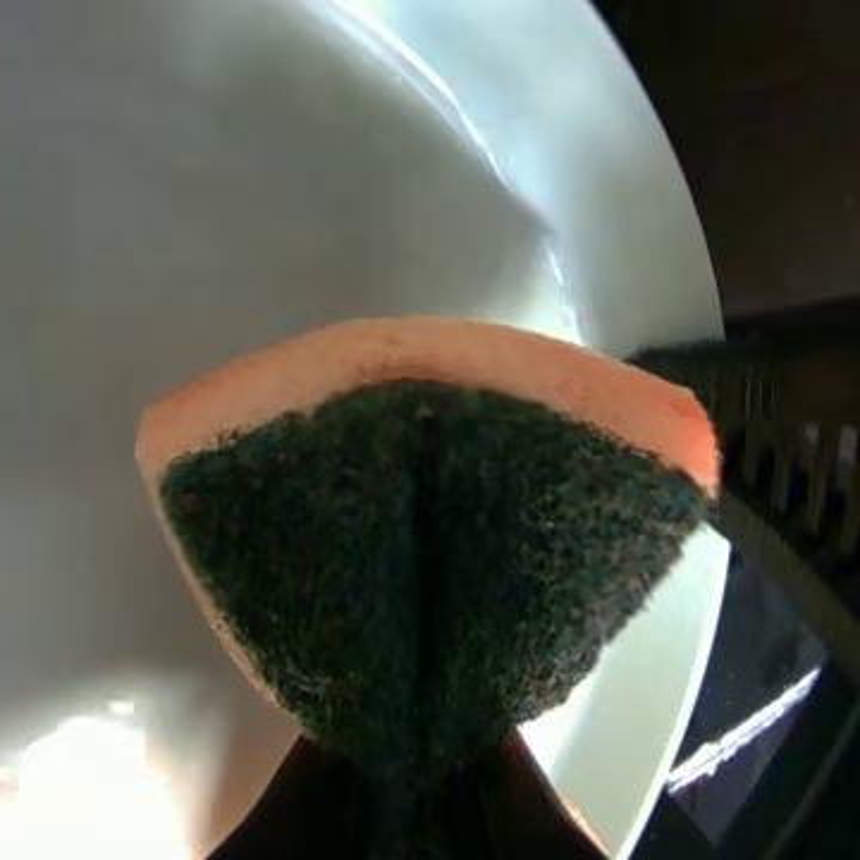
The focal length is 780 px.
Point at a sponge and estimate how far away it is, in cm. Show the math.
Location: (431, 478)
Edge pixels: (298, 337), (586, 672)
Span in pixels = √((586 − 298)² + (672 − 337)²) = 442 px
True span ≈ 4.1 cm
Distance = focal length × true span / span in pixels = 780 × 4.1 / 442 = 7.2 cm
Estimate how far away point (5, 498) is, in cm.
8.3
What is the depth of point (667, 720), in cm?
12.0
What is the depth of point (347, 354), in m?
0.073
